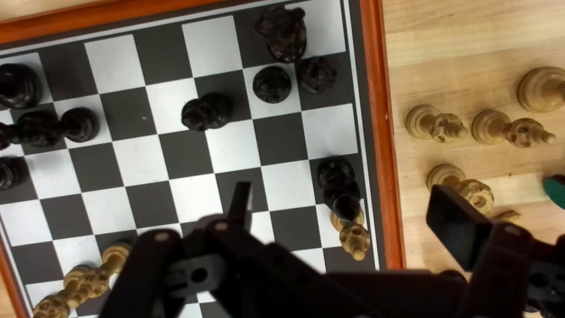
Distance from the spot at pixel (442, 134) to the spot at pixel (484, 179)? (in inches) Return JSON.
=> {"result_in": 3.7}
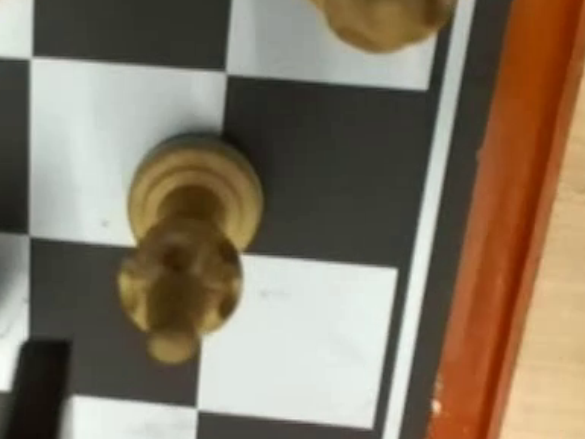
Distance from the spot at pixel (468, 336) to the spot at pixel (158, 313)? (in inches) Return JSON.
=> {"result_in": 3.8}
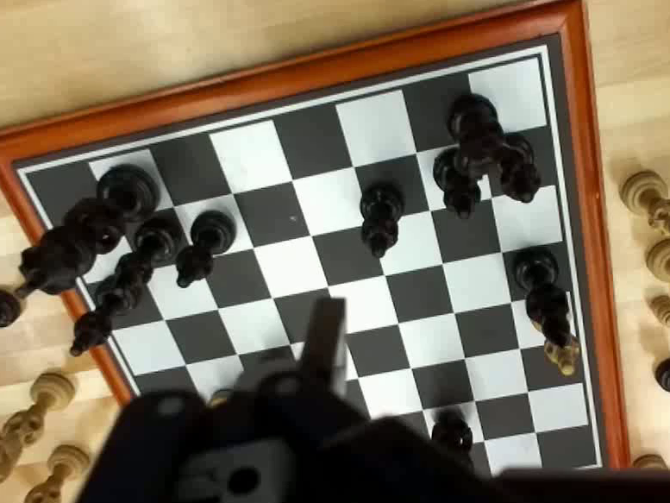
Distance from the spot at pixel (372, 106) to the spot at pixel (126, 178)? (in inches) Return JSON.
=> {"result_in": 6.1}
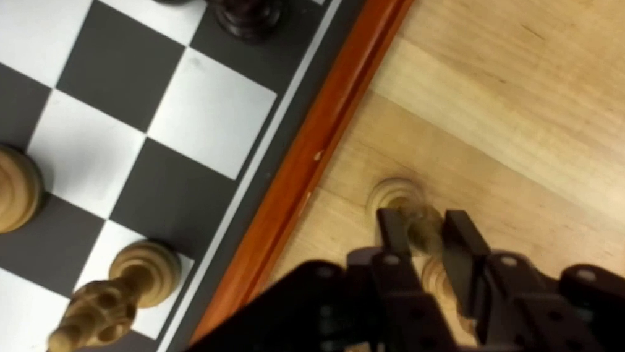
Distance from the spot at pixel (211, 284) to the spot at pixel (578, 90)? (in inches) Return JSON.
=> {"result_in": 7.4}
